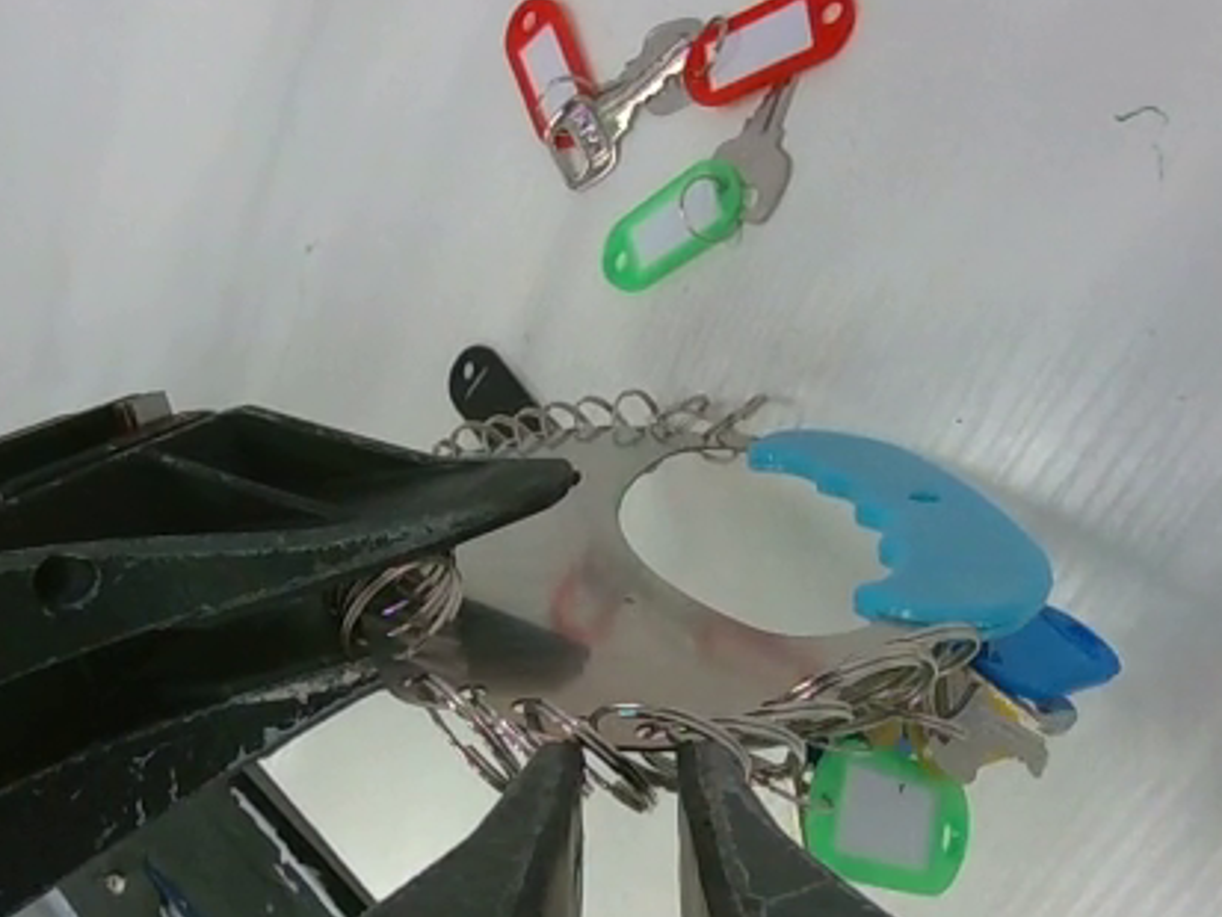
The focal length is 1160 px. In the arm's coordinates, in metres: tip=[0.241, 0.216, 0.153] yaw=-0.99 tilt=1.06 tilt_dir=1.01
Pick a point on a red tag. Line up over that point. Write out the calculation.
Red tag: pixel (800, 28)
Going straight down, the gripper lands at: (655, 758)
Gap right in the picture ≈ -0.048 m (measured in the arm's xy plane; from this camera angle, the point appears right of the landing spot)
Gap up in the picture ≈ 0.174 m
Picture right, in the arm's axes = (cos(yaw), sin(yaw)) = (cos(-0.99), sin(-0.99)) = (0.549, -0.836)
Picture up, in the arm's axes = (-sin(yaw), cos(yaw)) = (0.836, 0.549)
Move = gap right × picture right + gap up × picture up = -0.048 × (0.549, -0.836) + 0.174 × (0.836, 0.549) = (0.119, 0.136) m
Target = tip + move = (0.241, 0.216) + (0.119, 0.136) = (0.360, 0.352) m
Distance to move = √(0.119² + 0.136²) = 0.181 m
Lined up already (within 0.02 m)? 0.181 ≥ 0.02, so no
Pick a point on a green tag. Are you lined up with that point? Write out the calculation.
Green tag: pixel (886, 817)
Going straight down, the gripper lands at: (655, 758)
Gap right in the picture ≈ 0.020 m
Gap up in the picture ≈ -0.010 m
Picture right, in the arm's axes = (cos(yaw), sin(yaw)) = (cos(-0.99), sin(-0.99)) = (0.549, -0.836)
Picture up, in the arm's axes = (-sin(yaw), cos(yaw)) = (0.836, 0.549)
Move = gap right × picture right + gap up × picture up = 0.020 × (0.549, -0.836) + (-0.010) × (0.836, 0.549) = (0.003, -0.022) m
Target = tip + move = (0.241, 0.216) + (0.003, -0.022) = (0.244, 0.194) m
Distance to move = √(0.003² + (-0.022)²) = 0.022 m
Lined up (within 0.02 m)? 0.022 ≥ 0.02, so no
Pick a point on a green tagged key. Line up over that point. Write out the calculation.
Green tagged key: pixel (693, 214)
Going straight down, the gripper lands at: (655, 758)
Gap right in the picture ≈ -0.082 m (measured in the arm's xy plane; from this camera angle, the point appears right of the landing spot)
Gap up in the picture ≈ 0.134 m
Picture right, in the arm's axes = (cos(yaw), sin(yaw)) = (cos(-0.99), sin(-0.99)) = (0.549, -0.836)
Picture up, in the arm's axes = (-sin(yaw), cos(yaw)) = (0.836, 0.549)
Move = gap right × picture right + gap up × picture up = -0.082 × (0.549, -0.836) + 0.134 × (0.836, 0.549) = (0.067, 0.142) m
Target = tip + move = (0.241, 0.216) + (0.067, 0.142) = (0.308, 0.358) m
Distance to move = √(0.067² + 0.142²) = 0.157 m
Lined up already (within 0.02 m)? 0.157 ≥ 0.02, so no
